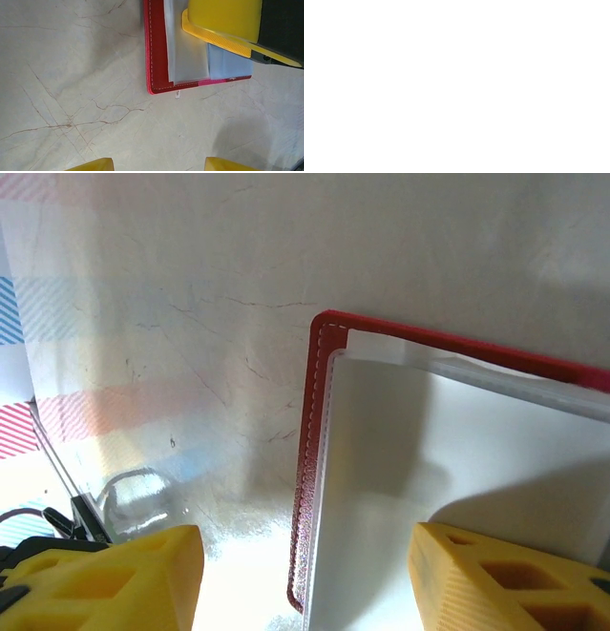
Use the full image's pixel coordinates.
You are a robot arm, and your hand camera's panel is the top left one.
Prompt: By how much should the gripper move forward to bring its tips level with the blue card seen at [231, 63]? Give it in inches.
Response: 4.9 inches

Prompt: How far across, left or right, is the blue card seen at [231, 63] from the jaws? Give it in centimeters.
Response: 7.2 centimeters to the right

